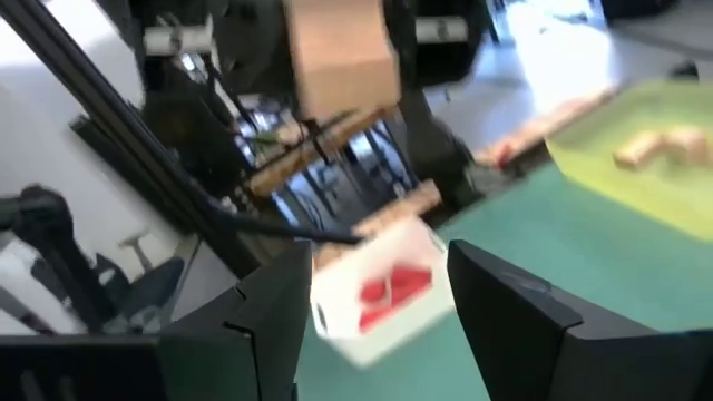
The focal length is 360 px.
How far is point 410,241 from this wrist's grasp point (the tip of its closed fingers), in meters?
0.46

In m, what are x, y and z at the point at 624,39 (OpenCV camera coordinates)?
(2.088, -1.218, 2.764)

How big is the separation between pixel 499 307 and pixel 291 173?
5.181 ft

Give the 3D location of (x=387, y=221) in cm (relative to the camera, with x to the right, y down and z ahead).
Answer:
(6.8, 4.8, 74.4)

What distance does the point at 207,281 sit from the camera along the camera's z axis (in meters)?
3.16

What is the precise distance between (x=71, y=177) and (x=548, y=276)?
4.12 metres

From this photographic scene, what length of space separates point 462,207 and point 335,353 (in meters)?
0.32

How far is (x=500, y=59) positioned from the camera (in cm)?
388.0

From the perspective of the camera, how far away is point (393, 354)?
1.545ft

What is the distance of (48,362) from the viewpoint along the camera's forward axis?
34 millimetres

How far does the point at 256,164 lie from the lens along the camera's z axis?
1.79 meters

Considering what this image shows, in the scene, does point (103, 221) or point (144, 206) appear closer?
point (103, 221)

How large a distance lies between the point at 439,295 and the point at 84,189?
3.98 metres

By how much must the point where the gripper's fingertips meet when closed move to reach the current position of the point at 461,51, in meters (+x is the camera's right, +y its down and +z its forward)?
(0.051, -0.102, 0.098)

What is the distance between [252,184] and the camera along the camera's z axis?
5.426ft

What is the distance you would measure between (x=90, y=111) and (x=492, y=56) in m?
4.33

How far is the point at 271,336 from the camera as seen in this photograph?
0.220ft

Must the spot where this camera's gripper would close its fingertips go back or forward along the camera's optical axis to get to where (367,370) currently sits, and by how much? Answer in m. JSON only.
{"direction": "forward", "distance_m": 0.364}

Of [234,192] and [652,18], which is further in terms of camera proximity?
[652,18]

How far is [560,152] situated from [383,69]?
1.676 ft

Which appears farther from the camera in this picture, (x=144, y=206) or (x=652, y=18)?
(x=144, y=206)

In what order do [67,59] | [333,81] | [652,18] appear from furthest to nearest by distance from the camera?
[652,18] > [67,59] > [333,81]

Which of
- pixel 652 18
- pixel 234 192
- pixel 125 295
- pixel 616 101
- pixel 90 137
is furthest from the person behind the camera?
pixel 90 137

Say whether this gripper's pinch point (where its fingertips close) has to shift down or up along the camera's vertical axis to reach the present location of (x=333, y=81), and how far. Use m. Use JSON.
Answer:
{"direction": "up", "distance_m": 0.053}

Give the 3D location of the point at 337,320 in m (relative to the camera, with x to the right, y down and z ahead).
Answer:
(-0.025, 0.180, 0.531)

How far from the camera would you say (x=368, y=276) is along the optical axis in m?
0.57

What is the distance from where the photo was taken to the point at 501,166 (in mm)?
659
